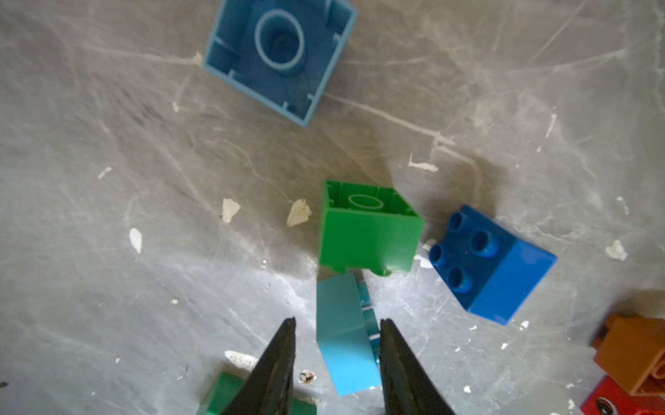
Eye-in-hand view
Operator: If someone said the light blue brick at (345,338) is to the right of the dark blue brick at (489,261) in this photo, would they be right?
Robot: no
Operator: Reading the scene right to left like a line of text, which comes first, the light blue brick at (345,338) or the dark blue brick at (489,261)?
Robot: the dark blue brick
Operator: Suppose the photo is turned upside down. Does the light blue brick at (345,338) end up nearer the bottom than the dark blue brick at (489,261)?
Robot: no
